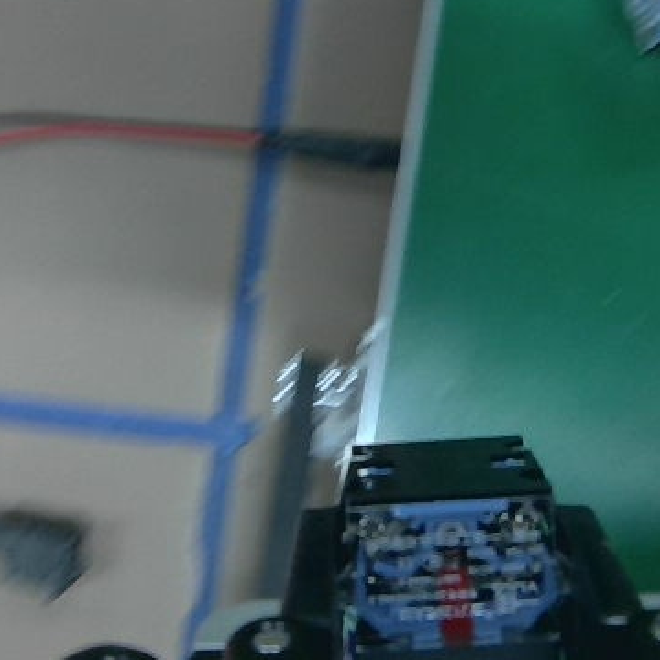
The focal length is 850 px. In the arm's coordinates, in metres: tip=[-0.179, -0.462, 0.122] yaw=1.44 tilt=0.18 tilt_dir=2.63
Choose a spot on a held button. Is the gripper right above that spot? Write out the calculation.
Held button: pixel (446, 591)
Spot straight below the gripper: (443, 559)
Gap right in the picture: about -0.002 m
Gap up in the picture: about 0.002 m
Picture right, in the arm's axes = (cos(yaw), sin(yaw)) = (cos(1.44), sin(1.44)) = (0.130, 0.991)
Picture up, in the arm's axes = (-sin(yaw), cos(yaw)) = (-0.991, 0.130)
Move = gap right * picture right + gap up * picture up = -0.002 * (0.130, 0.991) + 0.002 * (-0.991, 0.130) = (-0.002, -0.002) m
Goal = tip + move = (-0.179, -0.462) + (-0.002, -0.002) = (-0.181, -0.464) m
Distance to move = sqrt((-0.002)^2 + (-0.002)^2) = 0.003 m
Lined up (within 0.02 m)? 0.003 < 0.02, so yes
